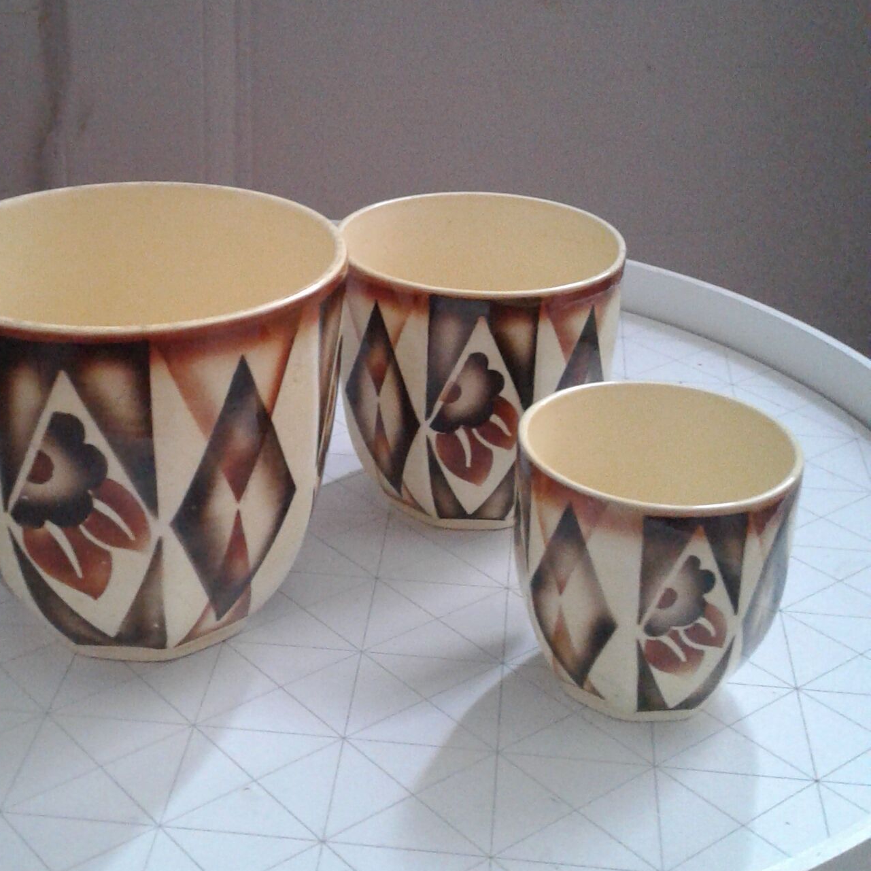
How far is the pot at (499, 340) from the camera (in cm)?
54.8
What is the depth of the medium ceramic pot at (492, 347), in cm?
54.8
